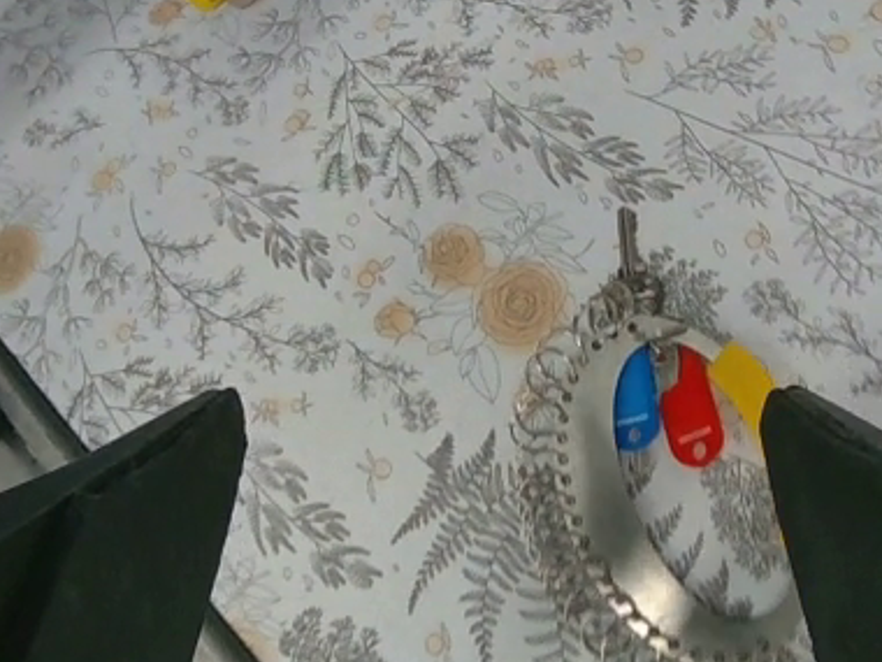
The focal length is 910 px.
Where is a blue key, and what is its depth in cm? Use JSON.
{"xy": [637, 409], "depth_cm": 35.3}
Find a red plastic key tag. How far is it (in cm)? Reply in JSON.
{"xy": [690, 409], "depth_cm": 34.4}
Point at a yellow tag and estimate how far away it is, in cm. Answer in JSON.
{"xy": [736, 372], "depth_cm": 34.4}
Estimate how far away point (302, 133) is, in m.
0.455
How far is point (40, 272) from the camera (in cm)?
47.4
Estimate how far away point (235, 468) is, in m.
0.145
